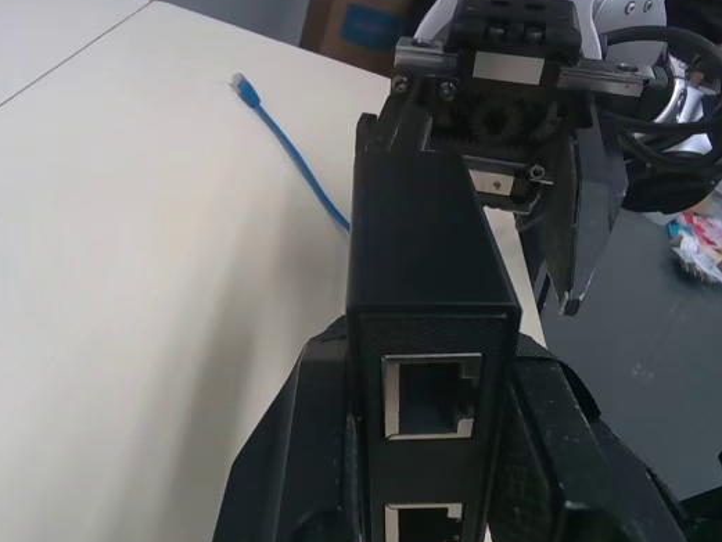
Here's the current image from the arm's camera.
Prompt: What's the depth to the spot at pixel (237,74)?
Response: 536 millimeters

Prompt: depth of the spot at pixel (559,412)
Response: 67 millimeters

Prompt: Could you estimate how far the spot at pixel (315,264) is from the camera?
Response: 369 millimeters

Prompt: How far is the spot at pixel (237,74) to the spot at pixel (58,401)?
Response: 384 millimeters

Prompt: Is the spot at pixel (516,411) nearer the camera than the spot at pixel (58,401) is?
Response: yep

Prompt: closer to camera: the spot at pixel (288,286) or the spot at pixel (35,411)?
Response: the spot at pixel (35,411)

